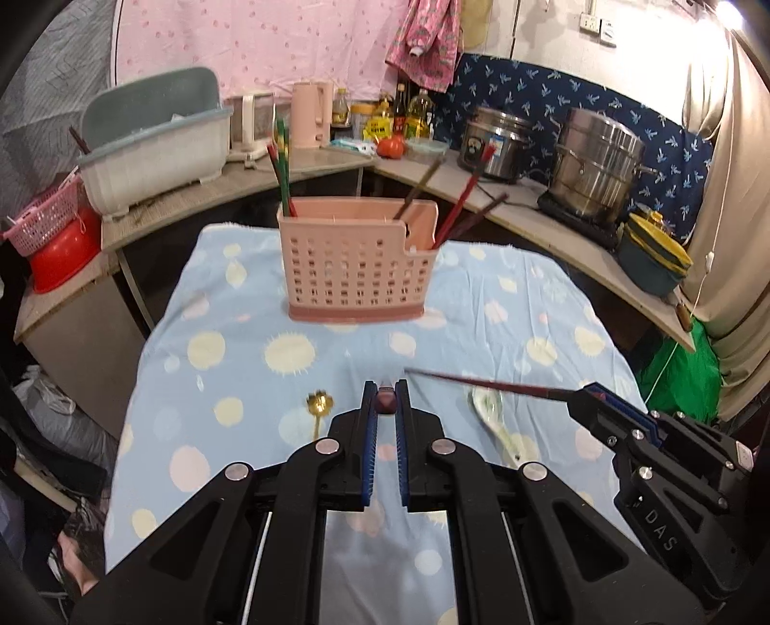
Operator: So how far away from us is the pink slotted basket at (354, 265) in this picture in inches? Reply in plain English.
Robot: It's 13.1 inches away.
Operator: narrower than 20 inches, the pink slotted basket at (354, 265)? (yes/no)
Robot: yes
